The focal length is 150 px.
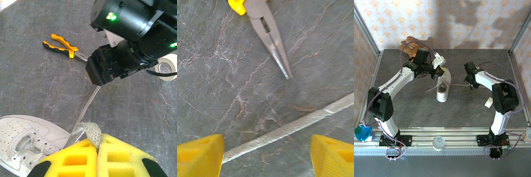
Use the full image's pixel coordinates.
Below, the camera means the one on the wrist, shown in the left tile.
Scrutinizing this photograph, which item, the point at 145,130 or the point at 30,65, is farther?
the point at 30,65

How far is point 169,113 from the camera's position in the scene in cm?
35.0

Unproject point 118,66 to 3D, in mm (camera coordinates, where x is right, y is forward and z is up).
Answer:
(53, 251, 39)

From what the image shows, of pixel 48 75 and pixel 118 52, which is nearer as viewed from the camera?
pixel 118 52

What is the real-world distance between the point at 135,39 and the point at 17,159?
228 millimetres

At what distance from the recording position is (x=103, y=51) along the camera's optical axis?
246 millimetres

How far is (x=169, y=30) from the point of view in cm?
15.6

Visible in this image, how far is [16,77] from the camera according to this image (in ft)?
1.180

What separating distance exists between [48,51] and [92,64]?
192 millimetres

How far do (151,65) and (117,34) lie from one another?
85 millimetres

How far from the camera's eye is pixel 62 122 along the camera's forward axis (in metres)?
0.315

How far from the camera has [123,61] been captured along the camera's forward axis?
9.36 inches

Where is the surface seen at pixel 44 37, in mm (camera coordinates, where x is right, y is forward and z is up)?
(-130, 441, 153)

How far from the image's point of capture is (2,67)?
0.371 metres

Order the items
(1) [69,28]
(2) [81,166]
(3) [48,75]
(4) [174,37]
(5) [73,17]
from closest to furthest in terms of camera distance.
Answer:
1. (2) [81,166]
2. (4) [174,37]
3. (3) [48,75]
4. (1) [69,28]
5. (5) [73,17]

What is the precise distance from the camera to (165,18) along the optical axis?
0.153 meters

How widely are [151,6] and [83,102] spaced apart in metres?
0.245
